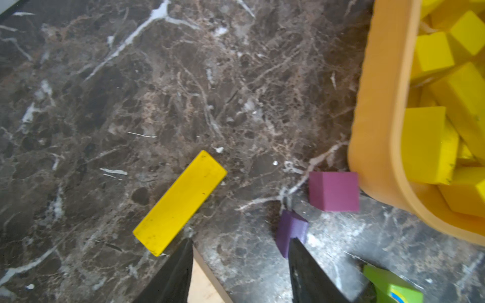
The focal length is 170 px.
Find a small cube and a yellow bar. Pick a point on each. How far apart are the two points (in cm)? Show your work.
Small cube: at (334, 190), depth ≈ 13.8 cm
Yellow bar: at (159, 227), depth ≈ 14.6 cm
Difference in the image plane ≈ 15.0 cm
Depth difference = 14.6 − 13.8 = 0.8 cm
Straight-line distance = √(difference in the image plane² + depth difference²) = √(15.0² + 0.8²) = 15.0 cm
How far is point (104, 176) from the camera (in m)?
0.164
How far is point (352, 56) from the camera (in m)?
0.180
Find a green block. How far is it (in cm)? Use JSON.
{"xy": [394, 291], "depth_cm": 13.3}
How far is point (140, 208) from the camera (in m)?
0.162
